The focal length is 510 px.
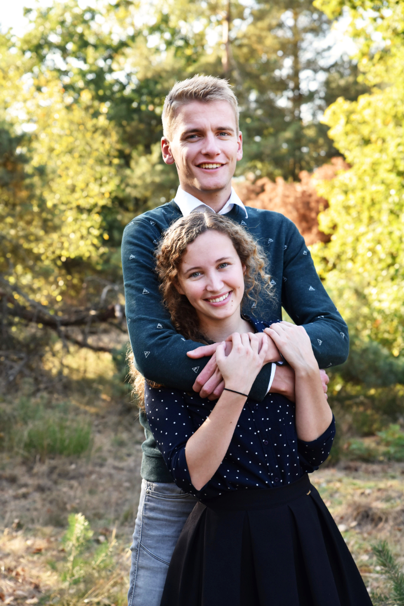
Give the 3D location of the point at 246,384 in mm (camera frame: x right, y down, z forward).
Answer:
(124, 225, 1416)

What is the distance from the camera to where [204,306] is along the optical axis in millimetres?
1612

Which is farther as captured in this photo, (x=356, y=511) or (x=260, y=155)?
(x=260, y=155)

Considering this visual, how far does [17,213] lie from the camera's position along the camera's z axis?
8477mm

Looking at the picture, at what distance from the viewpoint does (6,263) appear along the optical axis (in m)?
8.55

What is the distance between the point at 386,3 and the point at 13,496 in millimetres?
6581

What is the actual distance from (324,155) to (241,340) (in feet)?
56.7

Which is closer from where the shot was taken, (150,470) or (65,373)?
(150,470)

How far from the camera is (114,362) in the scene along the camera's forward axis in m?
7.12

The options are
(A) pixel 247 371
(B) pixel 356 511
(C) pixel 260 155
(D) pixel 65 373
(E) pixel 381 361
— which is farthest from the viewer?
(C) pixel 260 155

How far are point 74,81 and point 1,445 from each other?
13.2 metres

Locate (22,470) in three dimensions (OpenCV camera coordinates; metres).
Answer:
(-1.72, 1.61, 4.94)

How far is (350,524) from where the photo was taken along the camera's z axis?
12.9 feet

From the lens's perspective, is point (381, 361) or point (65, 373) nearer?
point (381, 361)

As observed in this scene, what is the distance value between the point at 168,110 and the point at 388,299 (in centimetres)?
466

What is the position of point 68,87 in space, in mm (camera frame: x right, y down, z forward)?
(-3904, -6287, 15031)

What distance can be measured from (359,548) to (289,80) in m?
17.9

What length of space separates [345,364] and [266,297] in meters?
4.26

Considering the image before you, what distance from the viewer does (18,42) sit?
15969 millimetres

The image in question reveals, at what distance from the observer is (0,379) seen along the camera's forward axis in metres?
6.50

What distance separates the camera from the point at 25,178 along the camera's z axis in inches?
329

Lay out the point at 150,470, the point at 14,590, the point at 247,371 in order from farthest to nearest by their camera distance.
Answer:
1. the point at 14,590
2. the point at 150,470
3. the point at 247,371

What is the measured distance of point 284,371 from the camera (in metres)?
1.53
